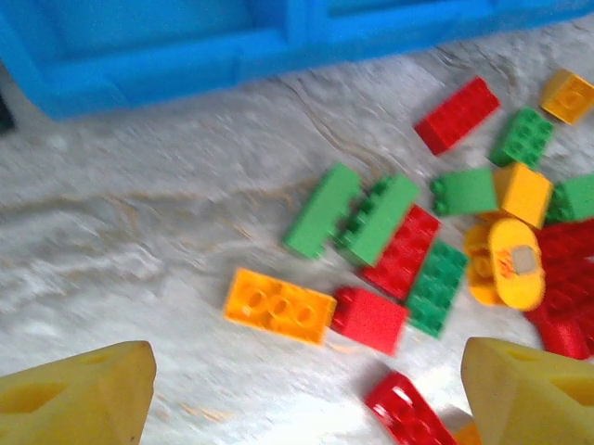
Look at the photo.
which nearer the red brick at 369,319 vs pixel 360,93	red brick at 369,319
distance from camera to the orange brick at 277,307 (m)	0.23
pixel 551,56 depth beyond pixel 413,175 (m)	0.05
